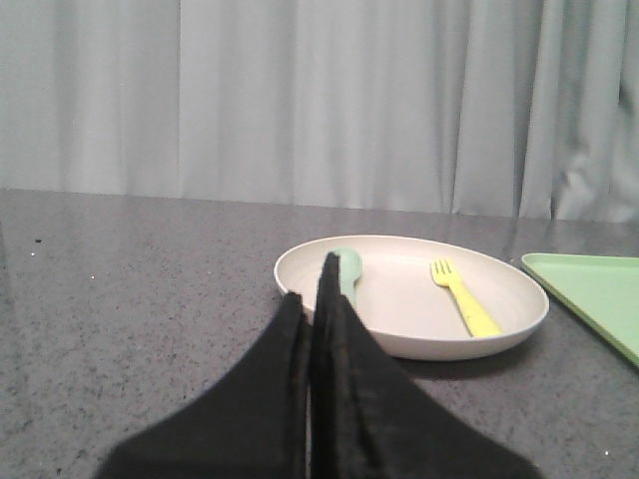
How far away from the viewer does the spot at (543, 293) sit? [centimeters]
The camera is 39.9 cm from the spot at (543, 293).
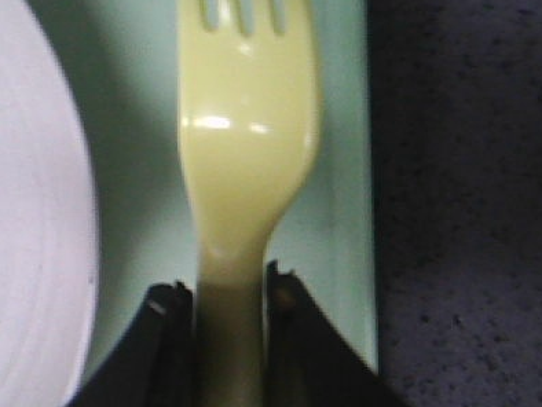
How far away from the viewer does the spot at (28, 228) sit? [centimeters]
The camera is 18.7 cm from the spot at (28, 228).
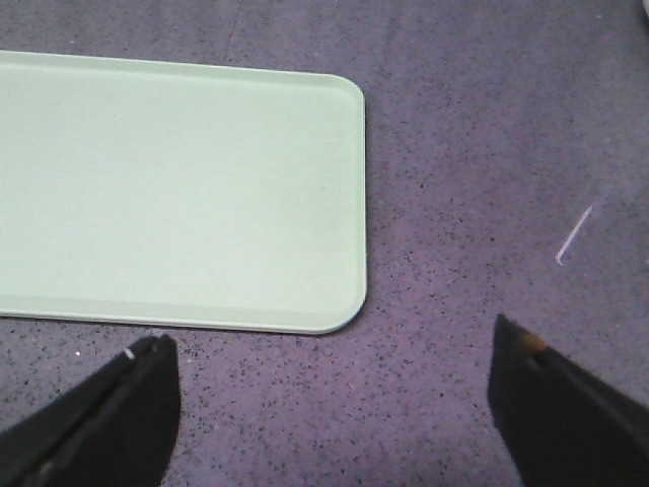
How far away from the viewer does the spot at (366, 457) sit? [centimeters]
The camera is 27.8 cm from the spot at (366, 457).
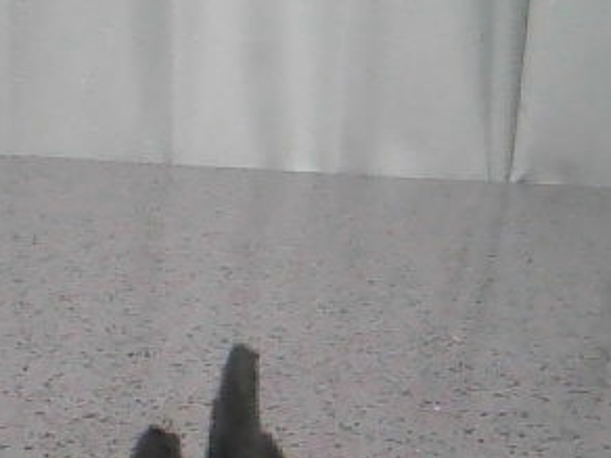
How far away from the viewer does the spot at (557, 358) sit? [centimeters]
The camera is 46.3 cm from the spot at (557, 358).
